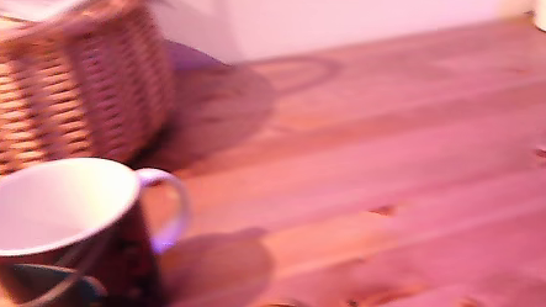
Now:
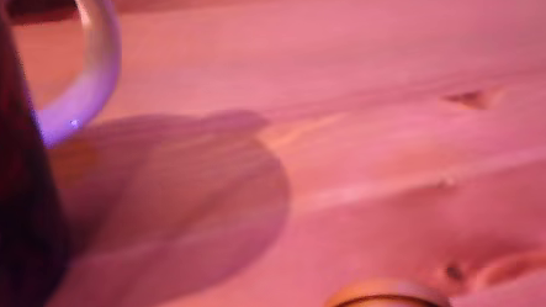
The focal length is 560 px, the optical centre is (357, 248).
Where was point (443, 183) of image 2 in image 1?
[358, 258]
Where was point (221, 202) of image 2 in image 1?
[238, 275]
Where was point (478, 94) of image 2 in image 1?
[390, 207]
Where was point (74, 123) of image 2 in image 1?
[169, 243]
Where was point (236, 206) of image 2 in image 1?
[246, 276]
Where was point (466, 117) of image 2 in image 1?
[380, 220]
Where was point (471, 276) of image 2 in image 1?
[360, 304]
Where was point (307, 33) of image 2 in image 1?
[297, 178]
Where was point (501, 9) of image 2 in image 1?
[420, 149]
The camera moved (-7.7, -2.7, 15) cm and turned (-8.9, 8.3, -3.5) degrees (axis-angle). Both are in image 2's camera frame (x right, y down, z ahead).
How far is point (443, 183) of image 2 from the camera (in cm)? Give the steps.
In image 1: (358, 258)
Lens distortion: small
Without the rotation = (358, 258) rotated by (8.9, -8.3, 3.5) degrees = (278, 168)
Disparity in x = 278 - 443 = -165 px
Pixels from centre = 278 - 357 = -79 px
Depth = (focal length · move right - pixels from centre · move ahead) / disparity = (560 · (-7.7) - (-79) · 15) / (-165) = (-4312 - (-1185)) / (-165) = -3127 / (-165) = 19.0 cm
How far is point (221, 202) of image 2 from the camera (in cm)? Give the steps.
In image 1: (238, 275)
Lens distortion: small
Without the rotation = (238, 275) rotated by (8.9, -8.3, 3.5) degrees = (150, 177)
Disparity in x = 150 - 221 = -71 px
Pixels from centre = 150 - 357 = -207 px
Depth = (focal length · move right - pixels from centre · move ahead) / disparity = (560 · (-7.7) - (-207) · 15) / (-71) = (-4312 - (-3105)) / (-71) = -1207 / (-71) = 17.0 cm
